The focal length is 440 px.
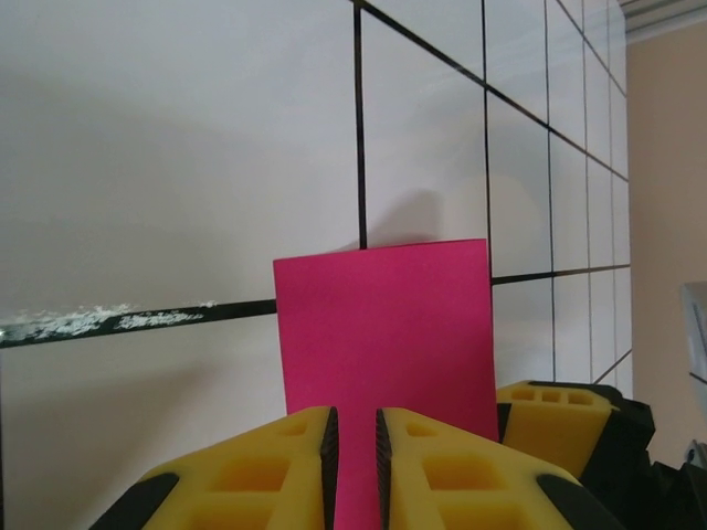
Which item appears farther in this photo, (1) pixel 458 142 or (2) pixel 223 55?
(1) pixel 458 142

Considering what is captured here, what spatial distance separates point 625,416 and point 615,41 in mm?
464

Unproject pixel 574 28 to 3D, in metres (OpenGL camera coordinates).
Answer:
(0.181, 0.195, -0.351)

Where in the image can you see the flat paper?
(380, 326)

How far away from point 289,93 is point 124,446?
3.84 inches

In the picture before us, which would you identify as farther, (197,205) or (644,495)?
(644,495)

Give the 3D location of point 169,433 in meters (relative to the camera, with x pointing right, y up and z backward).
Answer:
(-0.040, -0.037, -0.096)

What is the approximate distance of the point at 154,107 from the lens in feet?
0.311

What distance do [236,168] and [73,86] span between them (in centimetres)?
3.8

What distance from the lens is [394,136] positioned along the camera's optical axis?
0.161m

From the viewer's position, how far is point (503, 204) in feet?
0.772

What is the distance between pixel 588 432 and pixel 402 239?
0.368 ft

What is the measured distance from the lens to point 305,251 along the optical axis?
0.127 meters

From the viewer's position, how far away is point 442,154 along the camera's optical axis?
18.8 centimetres

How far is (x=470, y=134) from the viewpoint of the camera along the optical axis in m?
0.207

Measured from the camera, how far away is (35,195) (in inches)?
3.09

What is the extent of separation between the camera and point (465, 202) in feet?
0.667

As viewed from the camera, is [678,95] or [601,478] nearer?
[601,478]
